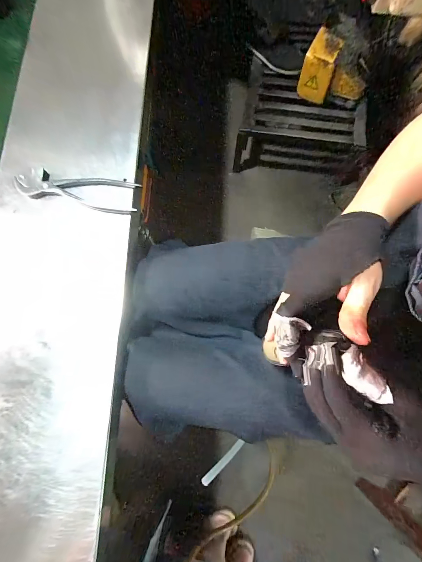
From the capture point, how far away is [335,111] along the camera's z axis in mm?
998

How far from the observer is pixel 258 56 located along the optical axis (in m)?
0.989

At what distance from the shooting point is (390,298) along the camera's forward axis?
27.5 cm

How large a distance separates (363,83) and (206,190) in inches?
27.50

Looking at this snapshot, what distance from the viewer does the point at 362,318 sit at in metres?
0.220

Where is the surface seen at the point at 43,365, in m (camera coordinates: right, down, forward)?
(-0.229, 0.116, 0.366)

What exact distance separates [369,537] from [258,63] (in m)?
1.735

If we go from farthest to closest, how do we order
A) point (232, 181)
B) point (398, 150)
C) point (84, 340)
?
1. point (232, 181)
2. point (84, 340)
3. point (398, 150)

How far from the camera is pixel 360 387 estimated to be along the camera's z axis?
203mm

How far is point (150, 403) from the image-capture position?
1.260 ft

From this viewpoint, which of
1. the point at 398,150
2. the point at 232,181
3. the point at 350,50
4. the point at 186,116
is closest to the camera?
the point at 398,150

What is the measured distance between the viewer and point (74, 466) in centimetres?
34.2

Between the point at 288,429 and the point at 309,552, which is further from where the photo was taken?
the point at 309,552

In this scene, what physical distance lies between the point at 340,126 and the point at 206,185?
576mm

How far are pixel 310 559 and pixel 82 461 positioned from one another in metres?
1.019

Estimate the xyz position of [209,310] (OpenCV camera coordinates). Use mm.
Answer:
(-2, 47, 427)

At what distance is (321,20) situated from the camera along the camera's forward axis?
40.08 inches

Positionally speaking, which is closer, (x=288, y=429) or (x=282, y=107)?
(x=288, y=429)

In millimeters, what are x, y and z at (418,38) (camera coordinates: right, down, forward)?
(694, -812, 895)

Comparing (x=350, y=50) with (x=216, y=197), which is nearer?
(x=350, y=50)

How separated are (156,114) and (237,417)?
1123mm

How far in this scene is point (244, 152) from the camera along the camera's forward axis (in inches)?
44.11

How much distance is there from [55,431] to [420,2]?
103.1 centimetres
